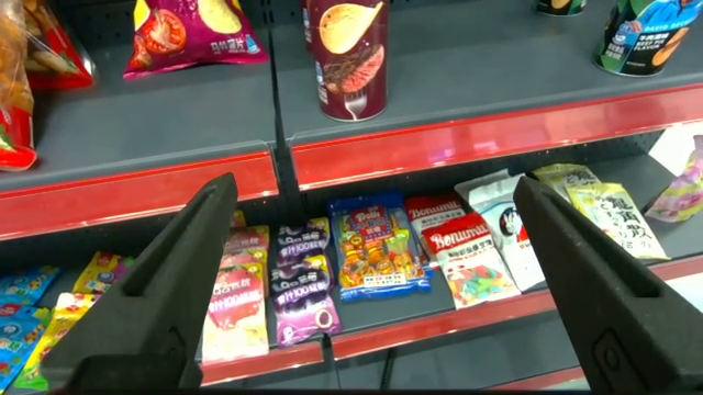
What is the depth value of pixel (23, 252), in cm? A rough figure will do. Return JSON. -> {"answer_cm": 70}
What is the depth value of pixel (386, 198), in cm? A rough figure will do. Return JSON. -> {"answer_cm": 77}
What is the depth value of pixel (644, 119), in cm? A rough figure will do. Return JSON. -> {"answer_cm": 35}
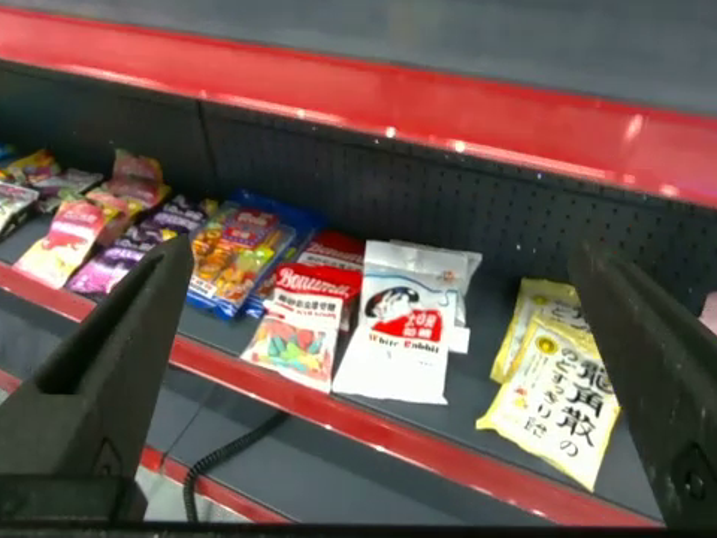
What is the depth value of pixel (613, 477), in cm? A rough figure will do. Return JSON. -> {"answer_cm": 54}
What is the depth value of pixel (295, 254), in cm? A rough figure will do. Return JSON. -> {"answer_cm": 76}
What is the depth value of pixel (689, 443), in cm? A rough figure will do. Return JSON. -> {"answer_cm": 8}
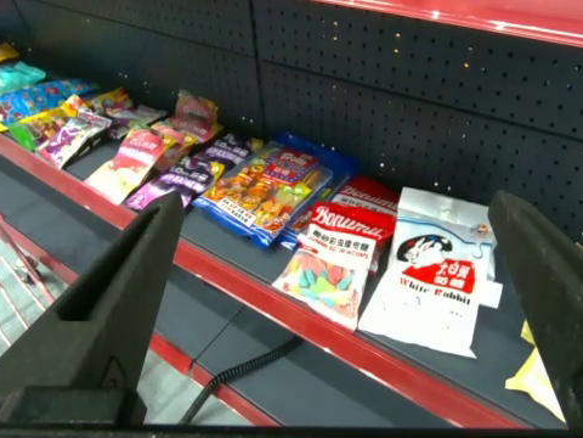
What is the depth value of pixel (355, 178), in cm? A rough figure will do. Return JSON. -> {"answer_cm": 71}
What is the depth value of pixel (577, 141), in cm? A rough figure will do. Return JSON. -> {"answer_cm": 50}
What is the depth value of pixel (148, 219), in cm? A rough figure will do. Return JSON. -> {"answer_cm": 11}
